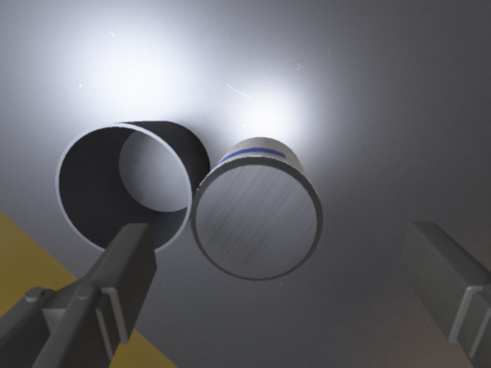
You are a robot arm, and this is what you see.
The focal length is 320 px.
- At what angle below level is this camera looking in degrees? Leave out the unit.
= 75
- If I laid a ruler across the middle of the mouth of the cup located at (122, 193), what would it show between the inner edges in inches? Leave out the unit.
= 3
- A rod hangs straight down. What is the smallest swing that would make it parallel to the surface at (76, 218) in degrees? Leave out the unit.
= 1
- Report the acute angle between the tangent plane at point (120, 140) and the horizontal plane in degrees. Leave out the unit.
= 87
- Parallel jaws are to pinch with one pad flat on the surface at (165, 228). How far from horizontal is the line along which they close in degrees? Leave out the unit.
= 2
